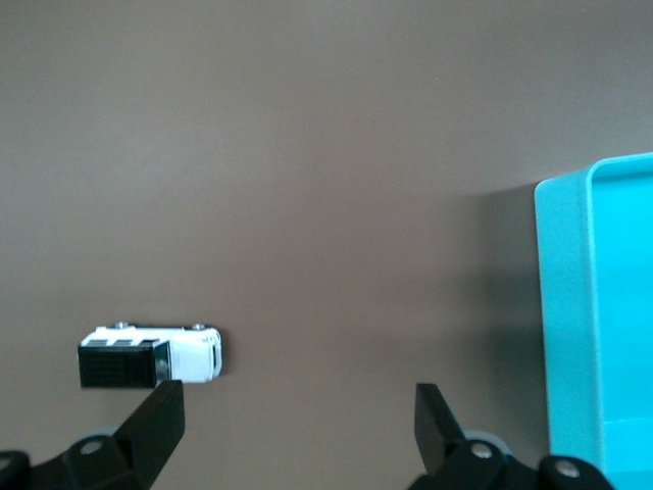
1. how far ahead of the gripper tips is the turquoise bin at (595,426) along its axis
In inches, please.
Approximately 5.0 in.
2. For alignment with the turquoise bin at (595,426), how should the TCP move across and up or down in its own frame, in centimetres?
Move the gripper 21.9 cm right and 9.5 cm down.
